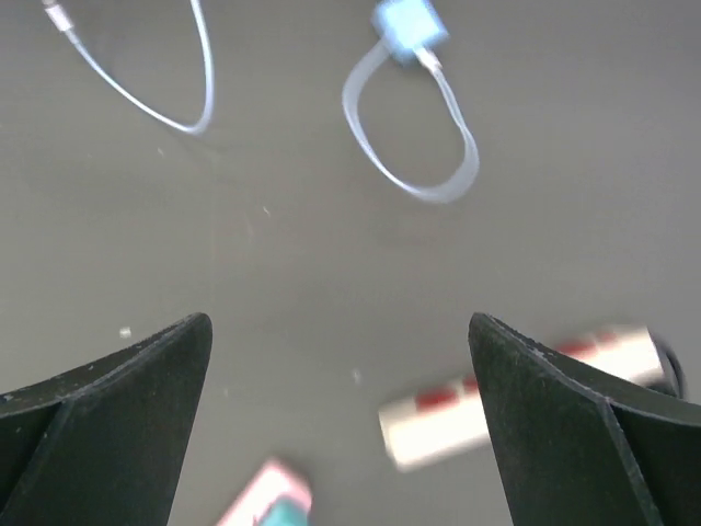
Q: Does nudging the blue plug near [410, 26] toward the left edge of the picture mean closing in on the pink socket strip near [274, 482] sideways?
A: yes
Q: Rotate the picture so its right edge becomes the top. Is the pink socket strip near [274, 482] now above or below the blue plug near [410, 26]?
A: below
